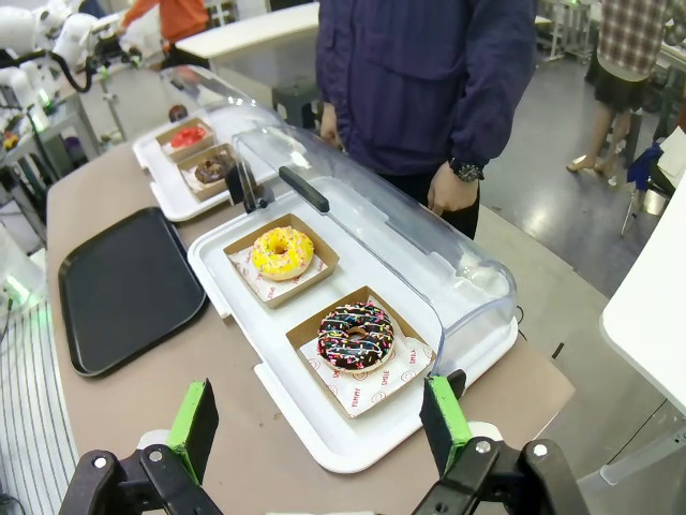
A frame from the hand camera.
point (475, 438) depth estimate: 8.9 cm.
distant one of point (24, 180), point (103, 173): Point (24, 180).
point (528, 435) camera depth: 38.9 cm.
depth at point (283, 382): 46.3 cm.
lens-to-point (623, 238) distance: 166.7 cm.
